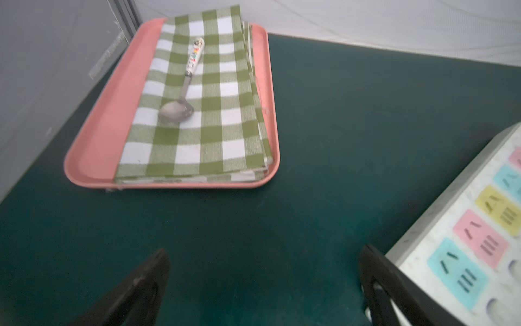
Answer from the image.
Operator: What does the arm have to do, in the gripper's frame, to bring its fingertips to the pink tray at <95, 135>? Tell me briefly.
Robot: Go 0.185 m left, 0.015 m up and 0.135 m forward.
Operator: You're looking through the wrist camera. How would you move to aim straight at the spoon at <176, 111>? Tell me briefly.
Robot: The move is 0.097 m left and 0.034 m up.
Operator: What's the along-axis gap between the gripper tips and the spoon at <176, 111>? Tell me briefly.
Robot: I'd say 0.158 m.
